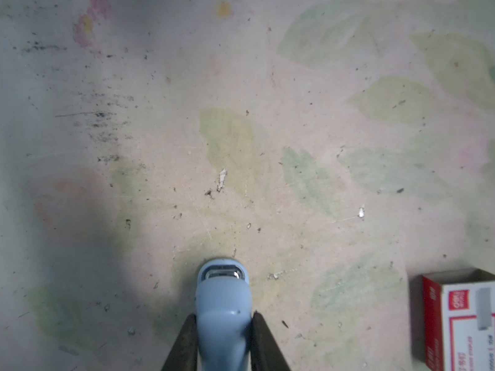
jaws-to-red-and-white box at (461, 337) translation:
Right: 12.3 centimetres, down: 1.8 centimetres, forward: 0.4 centimetres.
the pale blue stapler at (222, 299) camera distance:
8.8 centimetres.
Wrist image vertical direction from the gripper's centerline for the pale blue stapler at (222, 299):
Up.
